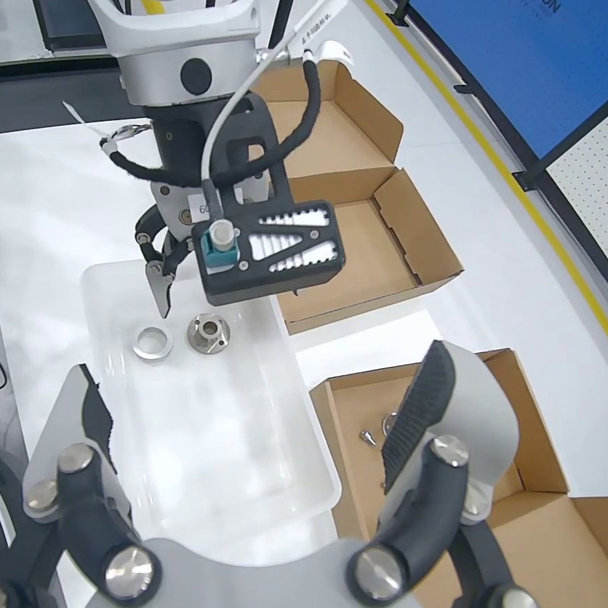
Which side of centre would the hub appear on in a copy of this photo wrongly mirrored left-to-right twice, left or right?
left
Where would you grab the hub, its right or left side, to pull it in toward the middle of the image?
right
